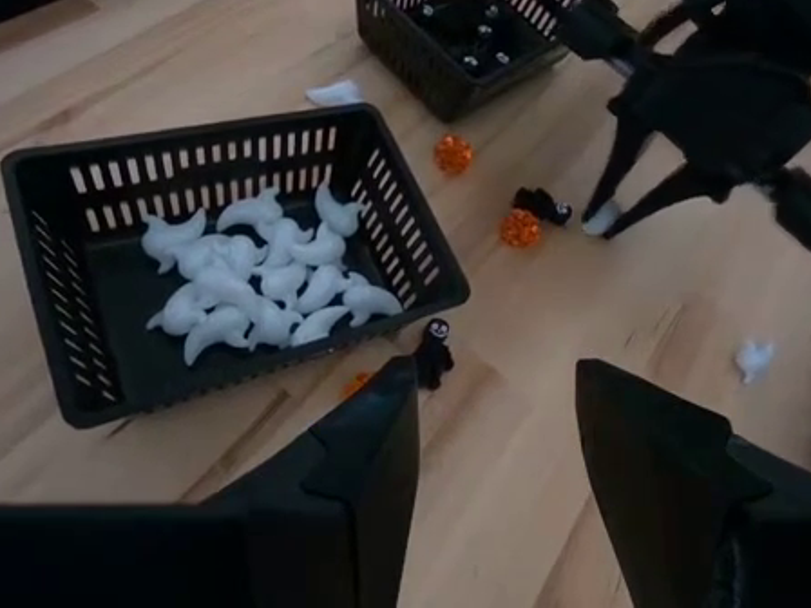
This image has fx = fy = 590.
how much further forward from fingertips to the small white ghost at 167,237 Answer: 157 mm
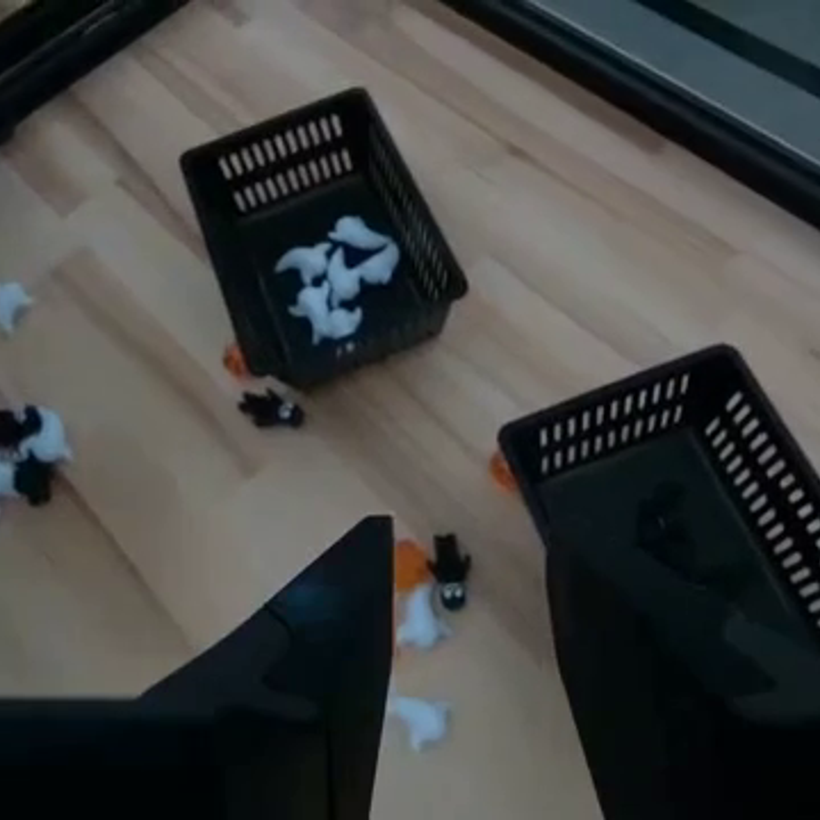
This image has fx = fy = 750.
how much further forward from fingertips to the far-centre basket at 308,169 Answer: 374 mm
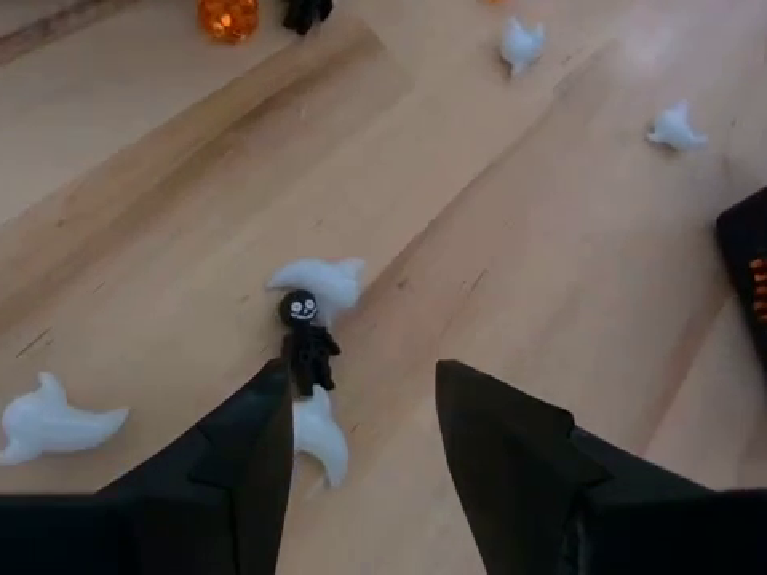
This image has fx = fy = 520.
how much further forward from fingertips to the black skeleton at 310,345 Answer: 60 mm
